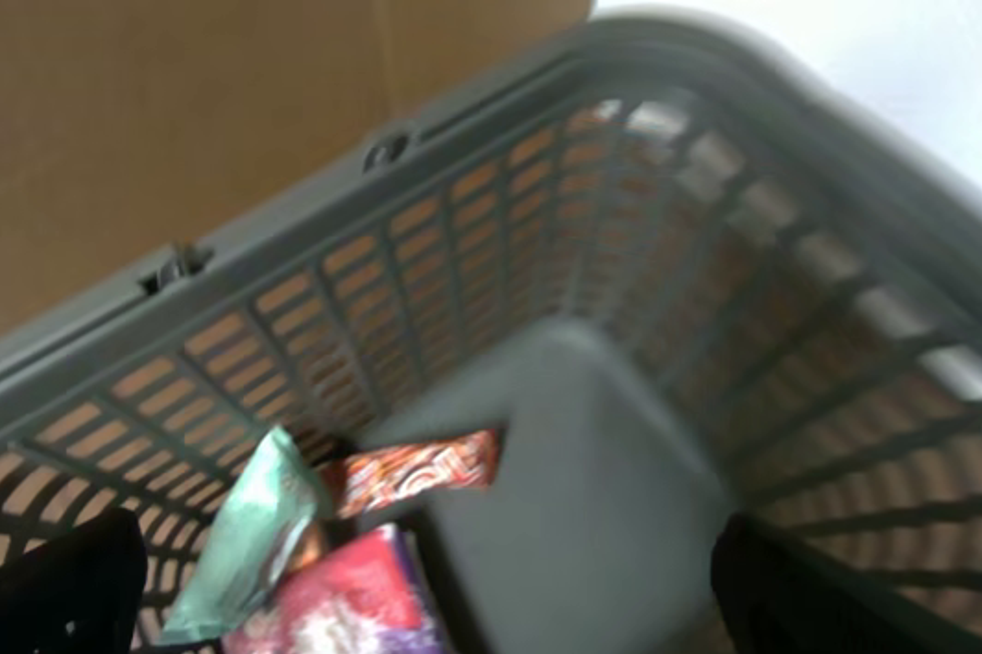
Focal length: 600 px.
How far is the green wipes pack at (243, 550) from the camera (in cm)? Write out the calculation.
Physical size ≈ 5.0 cm
Edges: (211, 530), (280, 573)
Apparent size = sqrt((280 - 211)^2 + (573 - 530)^2) = 81 px
Distance = focal length * physical size / apparent size = 600 * 5.0 / 81 = 37.0 cm
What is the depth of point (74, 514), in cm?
30.3
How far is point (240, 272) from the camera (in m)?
0.257
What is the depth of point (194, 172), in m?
0.385
